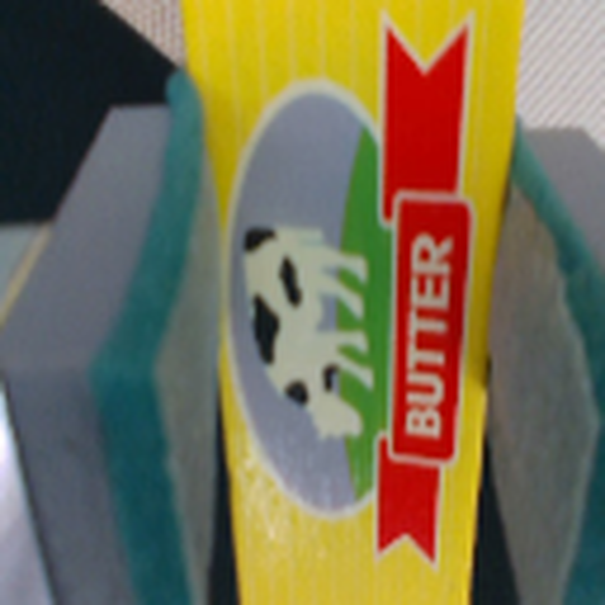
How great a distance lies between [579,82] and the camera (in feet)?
0.517

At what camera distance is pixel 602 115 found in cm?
16.1
